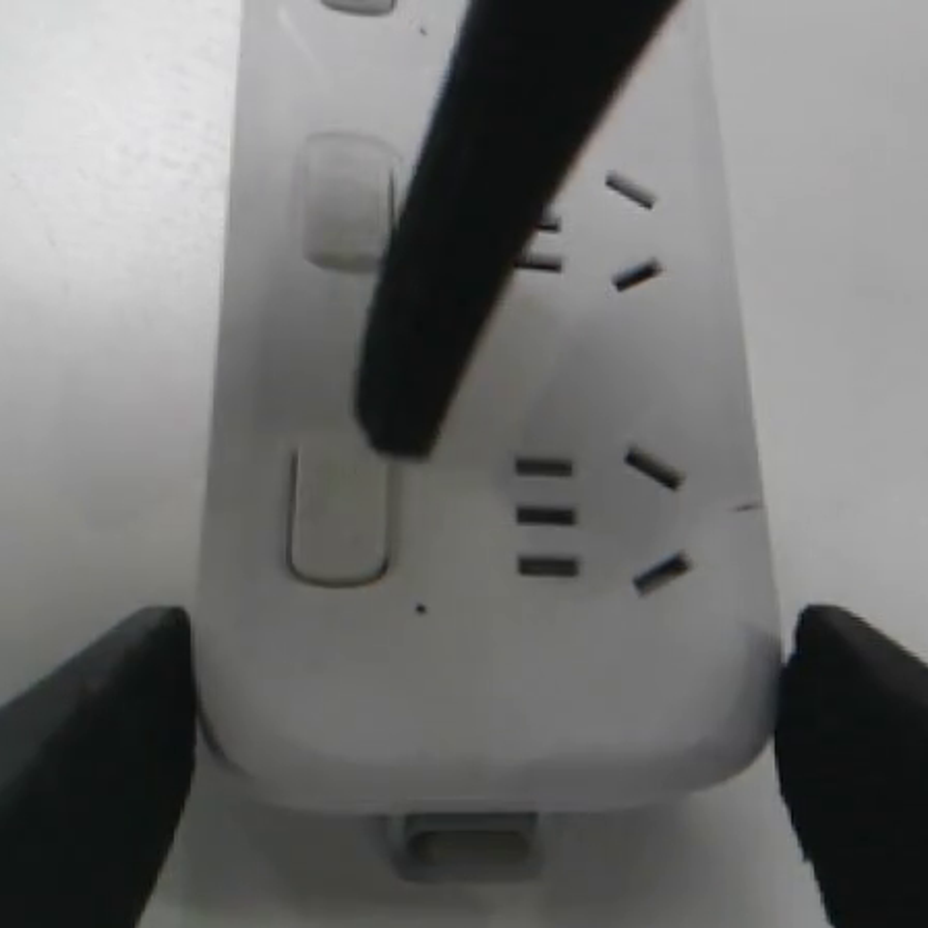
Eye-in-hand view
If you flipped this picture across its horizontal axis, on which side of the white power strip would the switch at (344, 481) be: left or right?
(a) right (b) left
b

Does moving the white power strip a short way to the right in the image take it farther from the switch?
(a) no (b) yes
b

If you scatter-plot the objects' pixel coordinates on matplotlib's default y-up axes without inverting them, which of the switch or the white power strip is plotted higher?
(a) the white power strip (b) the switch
a

